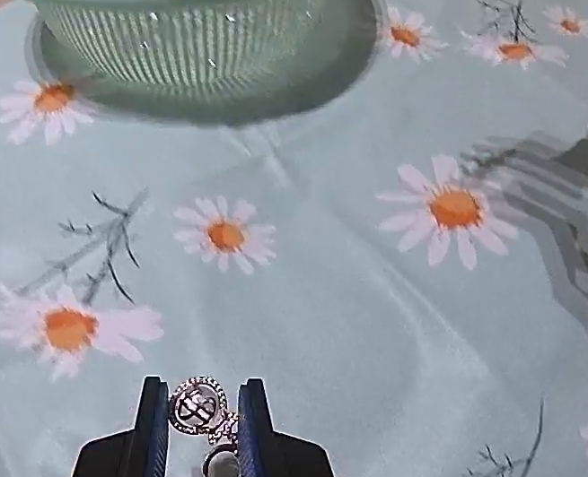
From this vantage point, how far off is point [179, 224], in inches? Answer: 9.1
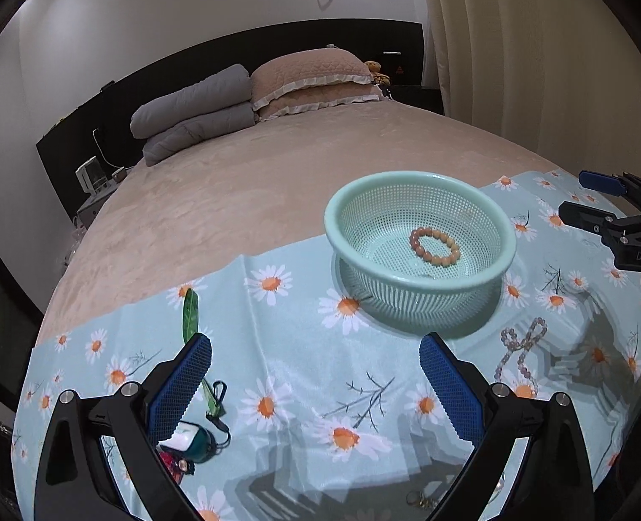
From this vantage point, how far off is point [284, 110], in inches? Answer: 45.7
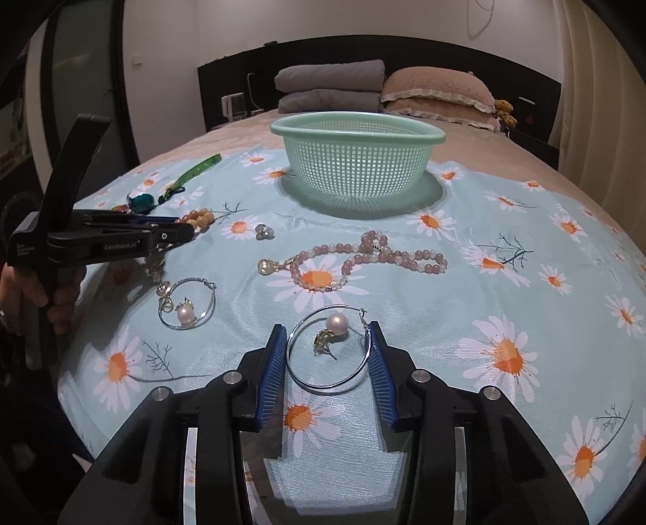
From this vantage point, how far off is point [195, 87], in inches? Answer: 64.0
